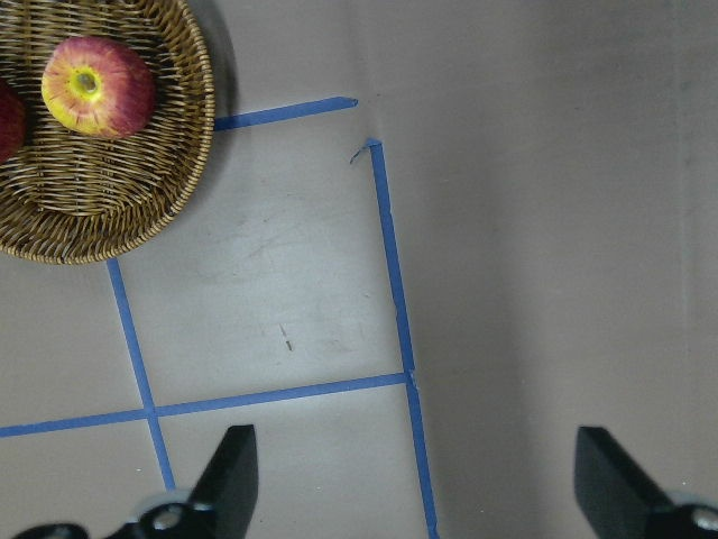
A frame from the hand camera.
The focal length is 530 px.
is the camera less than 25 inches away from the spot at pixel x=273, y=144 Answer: yes
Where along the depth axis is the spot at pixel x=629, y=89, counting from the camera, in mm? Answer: 400 millimeters
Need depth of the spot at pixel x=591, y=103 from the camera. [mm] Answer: 402 millimeters
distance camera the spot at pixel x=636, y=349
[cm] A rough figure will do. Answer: 44 centimeters
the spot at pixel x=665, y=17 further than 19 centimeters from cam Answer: yes
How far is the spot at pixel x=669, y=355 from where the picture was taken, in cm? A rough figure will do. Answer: 45 centimeters
